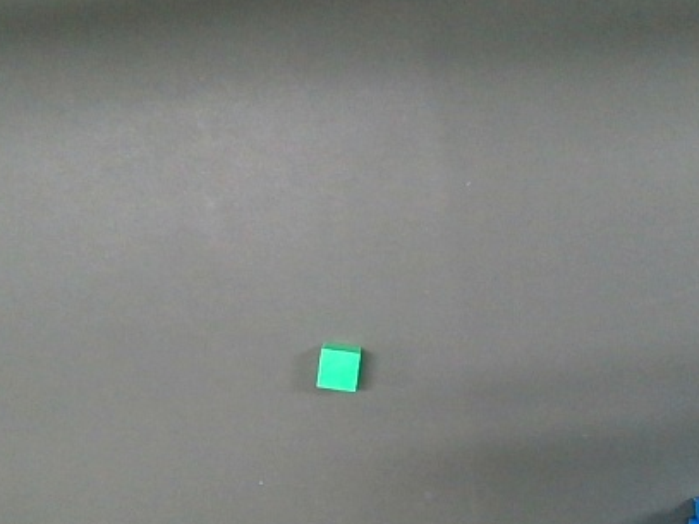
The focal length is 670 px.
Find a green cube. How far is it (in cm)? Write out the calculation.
Location: (340, 359)
Opposite edges: (336, 389), (342, 346)
Span in the image = sqrt((342 - 336)^2 + (389 - 346)^2) = 43 px
Real span: about 3.9 cm
Distance from the camera = focal length * real span / span in the image = 670 * 3.9 / 43 = 60.8 cm
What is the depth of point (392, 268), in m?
0.60
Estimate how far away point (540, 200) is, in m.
0.59
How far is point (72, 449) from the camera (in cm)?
64.1
